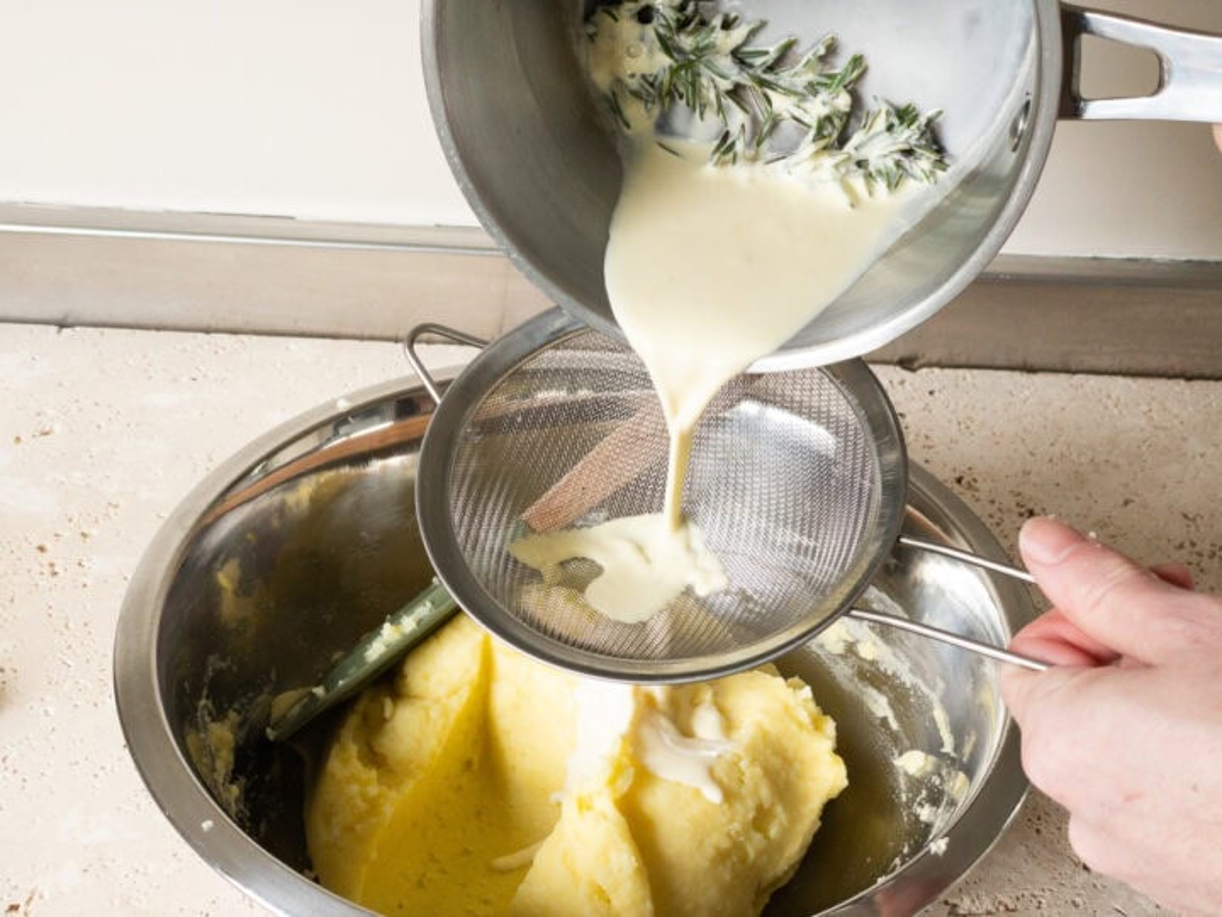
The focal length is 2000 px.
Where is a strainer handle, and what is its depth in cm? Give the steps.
Location: (947, 637)
Edges: (846, 612), (1046, 668)
Apparent size = √((1046 - 846)² + (668 - 612)²) = 208 px
Real size ≈ 5.6 cm
Distance from the camera = focal length · real size / apparent size = 2000 · 5.6 / 208 = 53.8 cm
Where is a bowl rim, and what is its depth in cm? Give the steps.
Location: (330, 904)
Edges: (112, 666), (1015, 741)
Apparent size = √((1015 - 112)² + (741 - 666)²) = 906 px
Real size ≈ 25.7 cm
Distance from the camera = focal length · real size / apparent size = 2000 · 25.7 / 906 = 56.7 cm
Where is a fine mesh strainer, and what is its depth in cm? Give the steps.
Location: (611, 459)
Edges: (423, 469), (1024, 576)
Apparent size = √((1024 - 423)² + (576 - 469)²) = 610 px
Real size ≈ 20.3 cm
Distance from the camera = focal length · real size / apparent size = 2000 · 20.3 / 610 = 66.6 cm
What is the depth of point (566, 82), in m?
0.59
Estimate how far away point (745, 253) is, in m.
0.58
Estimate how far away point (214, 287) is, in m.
0.77
